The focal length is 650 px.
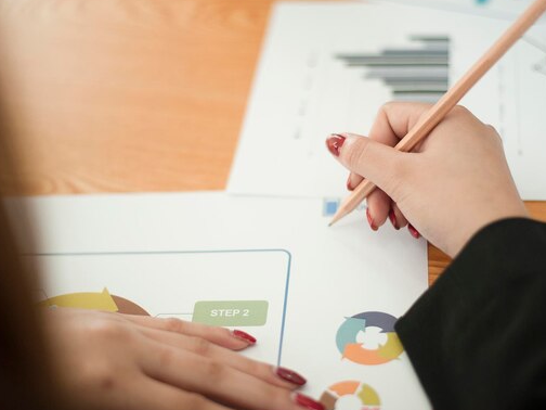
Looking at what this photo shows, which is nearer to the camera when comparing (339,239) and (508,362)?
(508,362)

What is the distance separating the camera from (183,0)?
865 millimetres

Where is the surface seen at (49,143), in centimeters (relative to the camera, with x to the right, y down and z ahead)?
(-25, -7, 73)

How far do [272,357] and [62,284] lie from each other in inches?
8.3

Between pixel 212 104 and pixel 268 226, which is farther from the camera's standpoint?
pixel 212 104

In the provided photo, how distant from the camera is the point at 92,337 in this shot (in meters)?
0.45

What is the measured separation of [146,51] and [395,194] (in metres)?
0.41

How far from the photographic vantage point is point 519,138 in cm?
62

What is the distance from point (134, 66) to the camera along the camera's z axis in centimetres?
79

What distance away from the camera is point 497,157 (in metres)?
0.51

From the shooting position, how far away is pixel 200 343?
1.61 feet

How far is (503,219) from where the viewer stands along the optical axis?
0.44 m

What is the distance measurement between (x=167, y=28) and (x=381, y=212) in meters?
0.42

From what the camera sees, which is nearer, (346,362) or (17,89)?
(346,362)

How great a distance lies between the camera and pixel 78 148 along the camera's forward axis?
715 mm

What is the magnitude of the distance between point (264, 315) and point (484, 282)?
0.18 meters

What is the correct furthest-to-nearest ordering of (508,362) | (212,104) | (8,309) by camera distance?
(212,104) → (508,362) → (8,309)

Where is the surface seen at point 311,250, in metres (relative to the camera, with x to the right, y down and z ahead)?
(0.03, 0.04, 0.57)

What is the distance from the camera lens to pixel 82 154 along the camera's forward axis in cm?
71

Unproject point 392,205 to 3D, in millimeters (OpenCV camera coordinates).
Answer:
(104, 0, 565)

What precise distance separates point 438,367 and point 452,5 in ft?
1.58

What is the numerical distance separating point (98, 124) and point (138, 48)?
0.13 metres

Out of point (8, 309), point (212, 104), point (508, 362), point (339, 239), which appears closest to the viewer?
point (8, 309)
